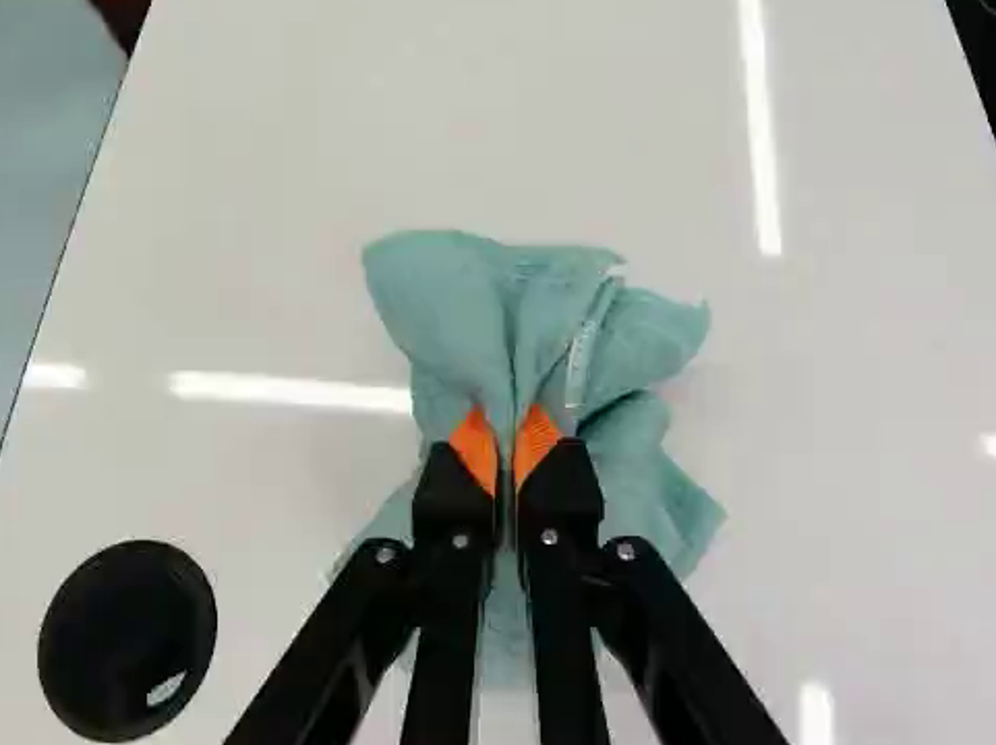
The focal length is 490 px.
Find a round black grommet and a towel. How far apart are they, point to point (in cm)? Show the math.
Round black grommet: at (127, 642), depth ≈ 23.3 cm
Towel: at (545, 321), depth ≈ 19.7 cm
Gap across the image ≈ 25.1 cm
Depth gap = 23.3 - 19.7 = 3.6 cm
Distance = √(gap across the image² + depth gap²) = √(25.1² + 3.6²) = 25.4 cm
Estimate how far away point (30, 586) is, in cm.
24.3
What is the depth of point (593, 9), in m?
0.359
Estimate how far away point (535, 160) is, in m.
0.319
